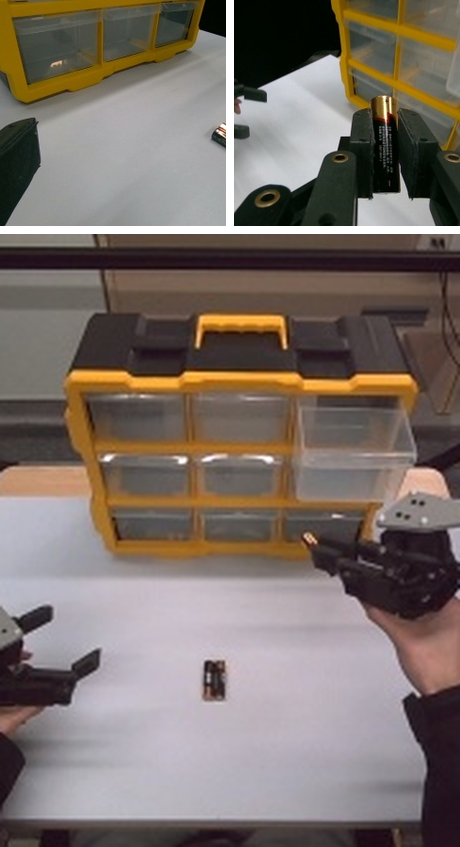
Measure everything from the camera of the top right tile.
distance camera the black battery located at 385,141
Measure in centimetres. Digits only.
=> 9.4
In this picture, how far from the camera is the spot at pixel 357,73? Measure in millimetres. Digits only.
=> 418
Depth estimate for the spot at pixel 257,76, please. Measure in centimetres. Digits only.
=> 139.9
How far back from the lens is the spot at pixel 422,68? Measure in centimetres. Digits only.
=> 29.5
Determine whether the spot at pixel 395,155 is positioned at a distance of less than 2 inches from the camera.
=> no
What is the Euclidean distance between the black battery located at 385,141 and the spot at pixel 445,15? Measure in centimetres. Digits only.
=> 21.2
